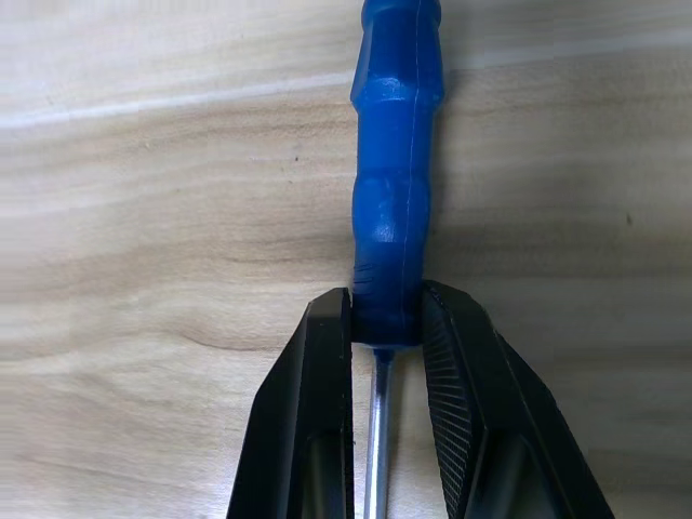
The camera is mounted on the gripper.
Tell me the distance from the camera to pixel (61, 311). In centimetres, please.

~13.1 centimeters

For this image, determine the depth of the blue-handled screwdriver @ (394, 162). In centimetres, please.

~9.5 centimeters

what depth is pixel (653, 80) at
In centimetres, please.

~10.5 centimeters

Tell me how far into the scene pixel (600, 214) sits, measured from the camera. In centimetres, please.

~10.2 centimeters

how about pixel (575, 358), is it farther than 20 centimeters from the camera
Return a boolean.

False

Does pixel (324, 36) appear deeper in the image than pixel (643, 165)? Return a boolean.

True

Pixel (451, 176): more than 30 centimeters from the lens or not? Return a boolean.

False

